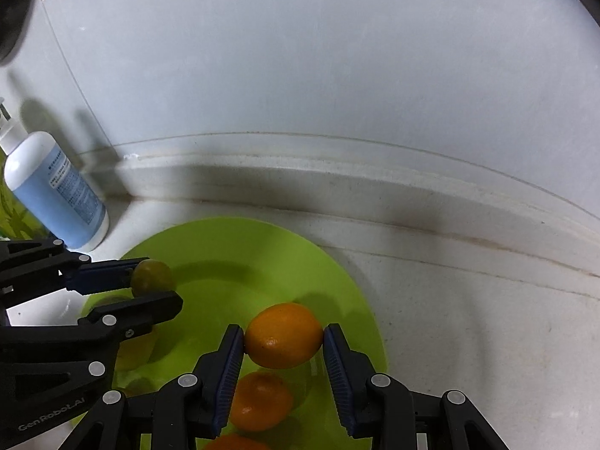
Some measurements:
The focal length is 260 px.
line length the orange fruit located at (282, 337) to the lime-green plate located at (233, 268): 3.1 inches
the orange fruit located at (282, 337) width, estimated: 1.4 inches
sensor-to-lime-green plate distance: 7.0 inches
